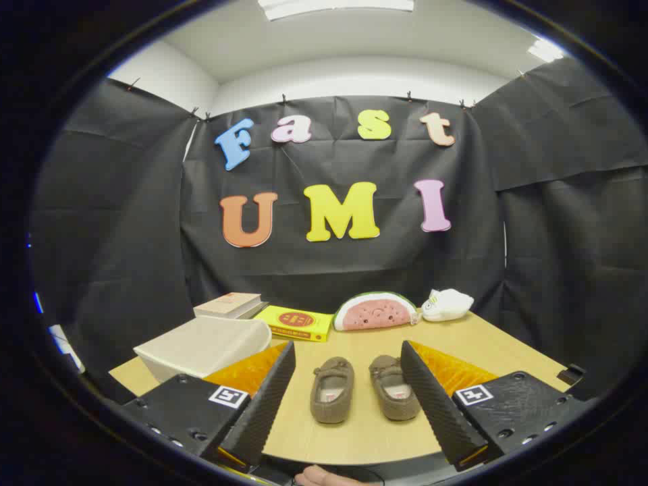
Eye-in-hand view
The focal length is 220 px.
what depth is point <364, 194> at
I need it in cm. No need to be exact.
It's roughly 107 cm from the lens.
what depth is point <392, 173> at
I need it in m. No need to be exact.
Point <392, 173> sits about 1.07 m away.
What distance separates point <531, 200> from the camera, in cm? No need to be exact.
Depth: 71 cm.
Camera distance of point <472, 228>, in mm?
Point <472, 228> sits about 974 mm away.
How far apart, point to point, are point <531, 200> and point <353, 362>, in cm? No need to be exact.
Looks like 120 cm.
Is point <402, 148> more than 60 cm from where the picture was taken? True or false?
True
